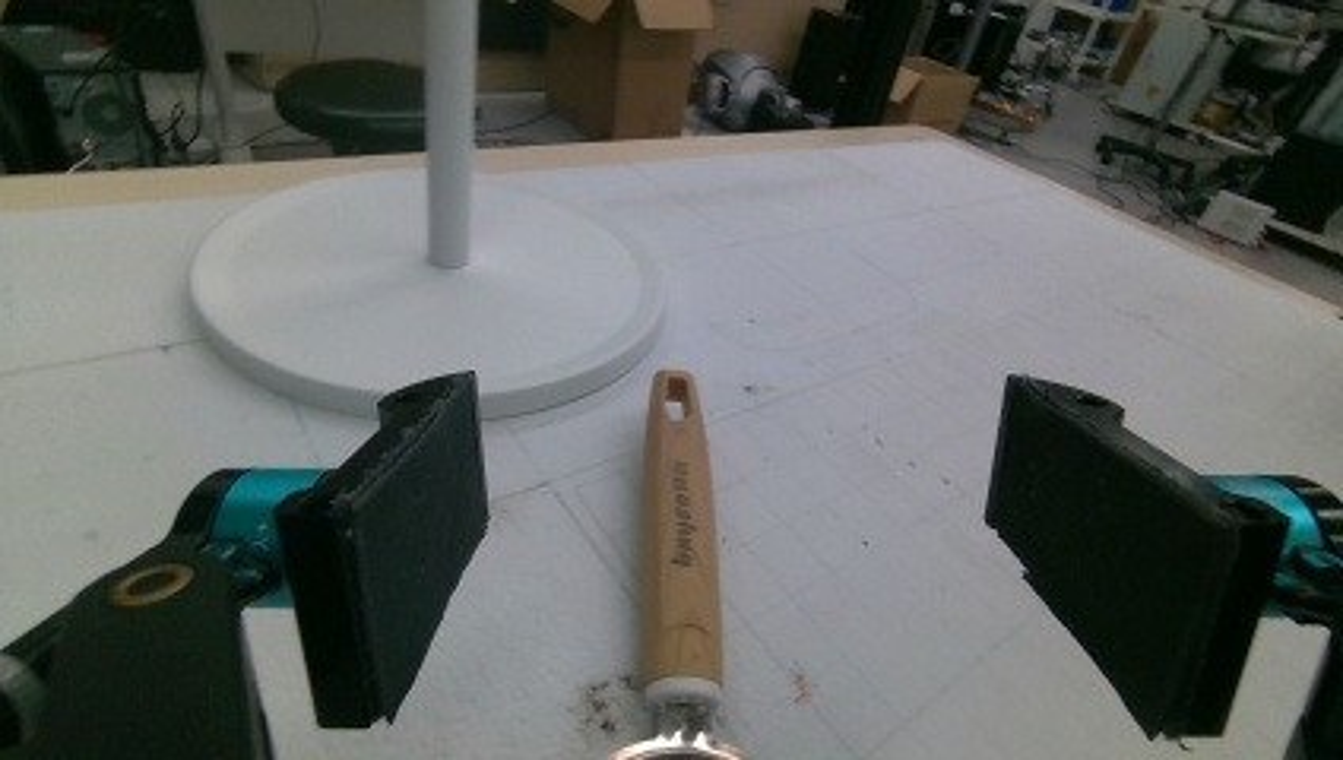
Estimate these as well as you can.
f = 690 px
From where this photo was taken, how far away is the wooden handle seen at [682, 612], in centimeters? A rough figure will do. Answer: ~18 cm.
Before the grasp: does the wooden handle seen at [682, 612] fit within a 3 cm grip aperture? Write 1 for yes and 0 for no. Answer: 1
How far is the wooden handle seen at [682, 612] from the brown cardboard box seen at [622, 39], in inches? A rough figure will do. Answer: ~87 in.
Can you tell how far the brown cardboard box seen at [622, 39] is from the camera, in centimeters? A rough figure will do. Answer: ~210 cm.
